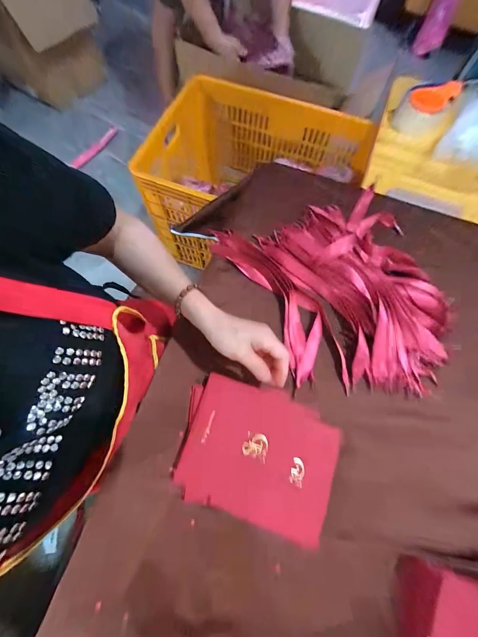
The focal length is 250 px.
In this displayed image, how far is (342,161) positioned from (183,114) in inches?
26.66

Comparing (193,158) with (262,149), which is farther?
(193,158)

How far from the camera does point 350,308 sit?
397 mm

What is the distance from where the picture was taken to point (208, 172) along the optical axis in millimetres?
1321

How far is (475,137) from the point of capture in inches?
22.54

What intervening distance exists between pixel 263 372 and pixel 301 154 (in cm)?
98.0

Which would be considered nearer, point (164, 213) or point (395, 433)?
point (395, 433)

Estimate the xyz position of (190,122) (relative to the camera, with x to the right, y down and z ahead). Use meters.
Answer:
(-0.205, -0.825, 1.047)

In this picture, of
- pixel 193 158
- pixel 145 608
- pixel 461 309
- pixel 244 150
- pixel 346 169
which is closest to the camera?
pixel 145 608

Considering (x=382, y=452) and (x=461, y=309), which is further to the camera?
(x=461, y=309)

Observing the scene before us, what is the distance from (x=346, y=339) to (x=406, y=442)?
0.164 m

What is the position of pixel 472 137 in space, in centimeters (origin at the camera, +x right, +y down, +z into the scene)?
(54.1, -41.9, 57.5)

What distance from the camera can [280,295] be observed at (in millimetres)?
424

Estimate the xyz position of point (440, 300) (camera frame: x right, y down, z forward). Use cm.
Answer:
(32.0, -2.9, 39.5)

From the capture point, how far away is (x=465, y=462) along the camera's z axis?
13.50 inches

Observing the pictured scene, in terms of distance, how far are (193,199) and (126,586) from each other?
0.737 meters

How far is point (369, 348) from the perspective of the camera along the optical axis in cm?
38.6

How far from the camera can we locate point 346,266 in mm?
395

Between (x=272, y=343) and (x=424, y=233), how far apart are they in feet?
1.363

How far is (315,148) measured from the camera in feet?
2.972

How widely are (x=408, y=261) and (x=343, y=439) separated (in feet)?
1.013

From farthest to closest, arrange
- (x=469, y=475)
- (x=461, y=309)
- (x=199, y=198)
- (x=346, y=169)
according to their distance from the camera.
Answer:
(x=346, y=169), (x=199, y=198), (x=461, y=309), (x=469, y=475)

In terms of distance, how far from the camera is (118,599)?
284 millimetres
